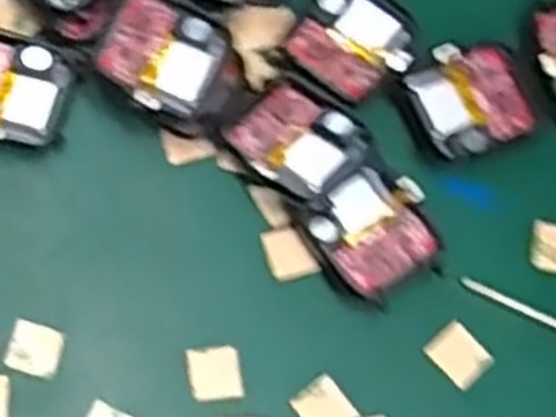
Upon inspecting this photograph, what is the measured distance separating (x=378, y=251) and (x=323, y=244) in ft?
0.057

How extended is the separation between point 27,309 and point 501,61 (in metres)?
0.183

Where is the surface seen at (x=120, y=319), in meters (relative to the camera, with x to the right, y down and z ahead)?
(-0.050, 0.036, 0.324)

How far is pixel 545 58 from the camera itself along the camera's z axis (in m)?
0.368

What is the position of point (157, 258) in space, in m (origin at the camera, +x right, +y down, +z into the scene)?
(-0.040, 0.017, 0.332)

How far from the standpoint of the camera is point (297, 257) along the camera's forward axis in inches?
13.49

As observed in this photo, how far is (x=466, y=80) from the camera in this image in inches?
14.31

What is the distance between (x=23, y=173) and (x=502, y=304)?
0.534ft

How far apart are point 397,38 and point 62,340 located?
0.155 metres

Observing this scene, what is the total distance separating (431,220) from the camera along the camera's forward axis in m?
0.349

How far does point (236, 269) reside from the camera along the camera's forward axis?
1.109 feet

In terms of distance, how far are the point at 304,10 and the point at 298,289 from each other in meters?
0.098

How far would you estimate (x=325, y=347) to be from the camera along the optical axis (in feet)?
1.107

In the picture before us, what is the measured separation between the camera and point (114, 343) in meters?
0.321

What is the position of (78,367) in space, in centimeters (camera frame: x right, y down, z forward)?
(-6.3, 5.1, 31.6)

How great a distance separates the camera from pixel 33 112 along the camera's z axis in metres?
0.324

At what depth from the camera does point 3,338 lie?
31.1 centimetres

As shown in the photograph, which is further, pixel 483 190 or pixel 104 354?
pixel 483 190

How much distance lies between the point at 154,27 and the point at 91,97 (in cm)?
3.2
